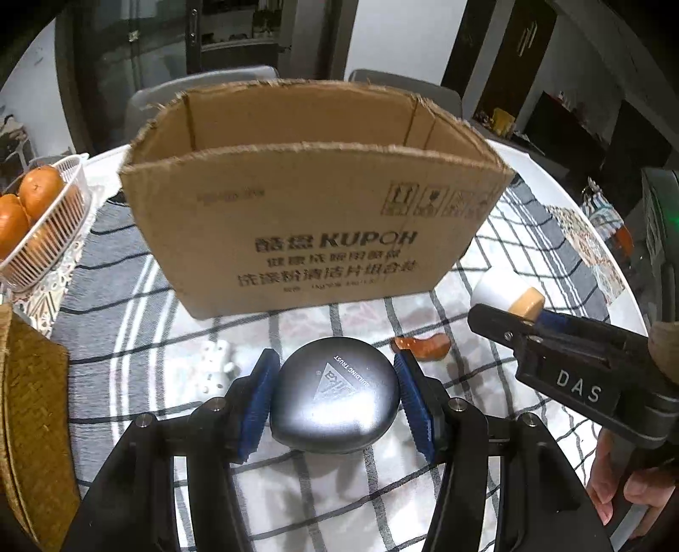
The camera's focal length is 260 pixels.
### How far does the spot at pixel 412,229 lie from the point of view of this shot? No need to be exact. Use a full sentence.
The image puts the spot at pixel 412,229 at a depth of 16 cm.

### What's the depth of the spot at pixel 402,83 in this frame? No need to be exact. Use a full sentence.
From where the picture was taken, the spot at pixel 402,83 is about 50 cm away.

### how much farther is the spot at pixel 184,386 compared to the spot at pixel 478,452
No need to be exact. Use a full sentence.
How much farther the spot at pixel 184,386 is than the spot at pixel 478,452 from the camera: 12 cm.

